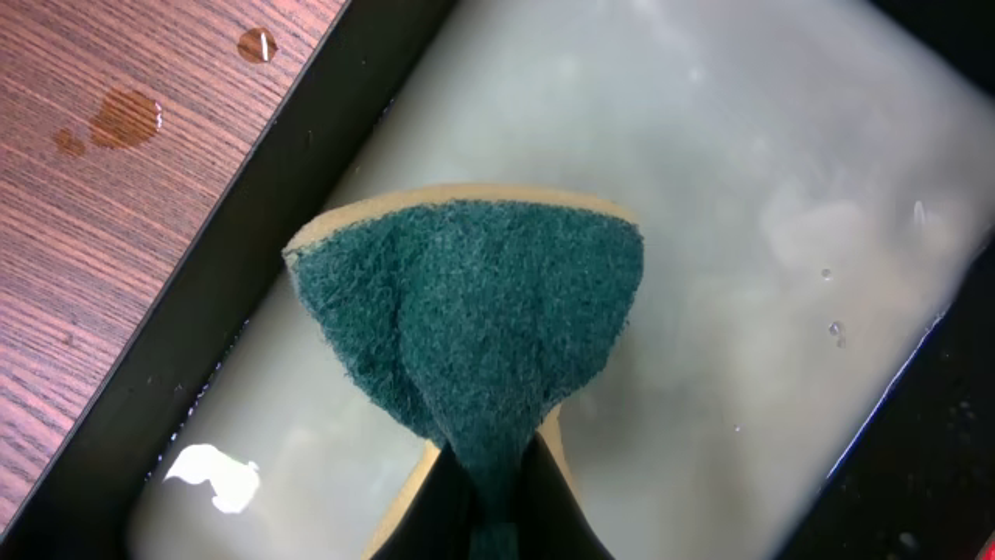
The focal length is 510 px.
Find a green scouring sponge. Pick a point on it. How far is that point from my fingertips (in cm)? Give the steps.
Where the fingertips would meet: at (493, 460), depth ≈ 9.5 cm
Green scouring sponge: at (468, 280), depth ≈ 7.6 cm
Ahead = object depth - fingertip depth = 7.6 - 9.5 = -1.9 cm
Right of the fingertips ≈ -0.4 cm
Down from the fingertips ≈ -3.4 cm
Distance = sqrt(ahead^2 + right^2 + down^2) = sqrt((-1.9)^2 + (-0.4)^2 + (-3.4)^2) = 3.9 cm
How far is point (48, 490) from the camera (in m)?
0.107
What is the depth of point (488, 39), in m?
0.143
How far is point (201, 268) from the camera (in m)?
0.108
